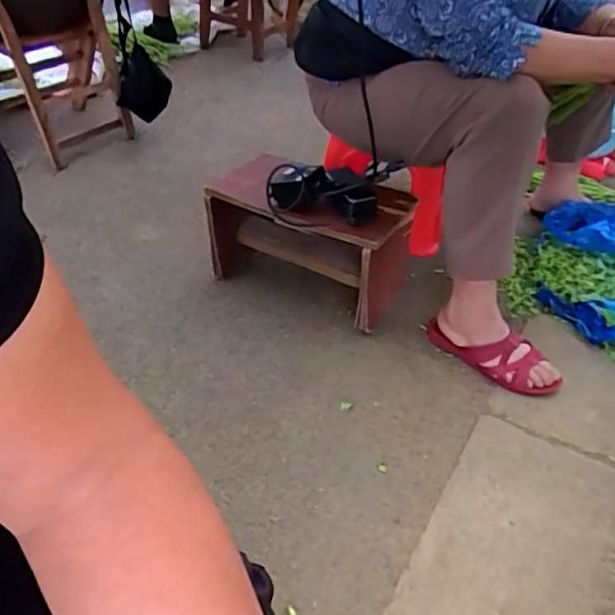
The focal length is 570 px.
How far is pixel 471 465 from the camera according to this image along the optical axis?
87.7cm

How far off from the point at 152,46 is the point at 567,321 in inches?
84.04

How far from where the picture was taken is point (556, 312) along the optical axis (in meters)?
1.132

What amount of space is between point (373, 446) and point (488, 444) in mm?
180

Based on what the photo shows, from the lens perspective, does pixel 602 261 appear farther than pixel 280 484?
Yes

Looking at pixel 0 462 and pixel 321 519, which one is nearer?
pixel 0 462

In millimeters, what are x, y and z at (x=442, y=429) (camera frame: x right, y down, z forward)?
(218, 197, 928)

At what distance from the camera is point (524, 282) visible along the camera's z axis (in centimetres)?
118.9

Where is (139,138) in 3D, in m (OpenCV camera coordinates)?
(-0.540, -0.545, 1.844)

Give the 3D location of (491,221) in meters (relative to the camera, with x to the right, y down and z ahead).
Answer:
(0.266, -0.125, 0.829)

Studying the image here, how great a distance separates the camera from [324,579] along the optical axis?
0.740m

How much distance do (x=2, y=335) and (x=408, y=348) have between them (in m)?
0.908

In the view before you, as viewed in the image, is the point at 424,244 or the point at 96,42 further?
the point at 96,42

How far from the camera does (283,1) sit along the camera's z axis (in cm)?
264.2

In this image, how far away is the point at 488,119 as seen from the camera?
790mm

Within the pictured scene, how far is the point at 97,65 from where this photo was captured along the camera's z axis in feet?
6.625

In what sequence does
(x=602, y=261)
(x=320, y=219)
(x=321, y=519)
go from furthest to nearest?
(x=602, y=261) > (x=320, y=219) > (x=321, y=519)

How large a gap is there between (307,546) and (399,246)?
22.19 inches

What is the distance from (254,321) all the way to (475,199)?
48.1 centimetres

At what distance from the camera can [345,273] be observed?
43.57 inches

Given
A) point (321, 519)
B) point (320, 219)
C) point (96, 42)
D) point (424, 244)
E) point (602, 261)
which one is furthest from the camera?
point (96, 42)

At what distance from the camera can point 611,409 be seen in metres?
0.970

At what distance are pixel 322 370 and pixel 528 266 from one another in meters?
0.508
